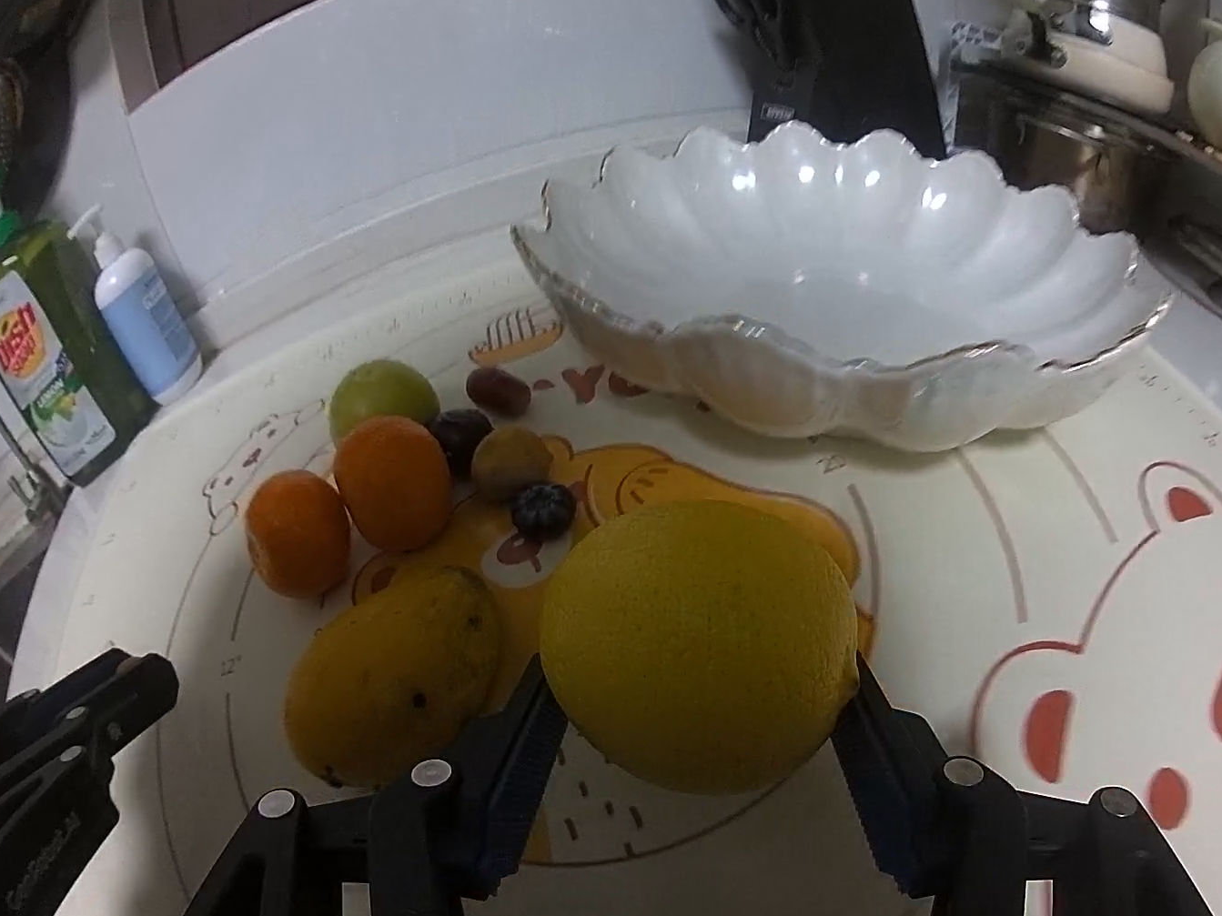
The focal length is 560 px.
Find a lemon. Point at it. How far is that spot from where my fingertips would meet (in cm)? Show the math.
Where the fingertips would meet: at (699, 669), depth ~ 12.9 cm
Lemon: at (694, 626), depth ~ 8.5 cm
Ahead = object depth - fingertip depth = 8.5 - 12.9 = -4.4 cm
Right of the fingertips ~ -0.1 cm
Down from the fingertips ~ -1.9 cm
Distance = sqrt(ahead**2 + right**2 + down**2) = sqrt((-4.4)**2 + (-0.1)**2 + (-1.9)**2) = 4.8 cm
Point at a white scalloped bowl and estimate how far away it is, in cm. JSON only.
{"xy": [795, 281], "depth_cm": 28.6}
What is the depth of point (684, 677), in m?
0.08
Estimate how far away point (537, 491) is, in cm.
18.1
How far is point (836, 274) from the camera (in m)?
0.29
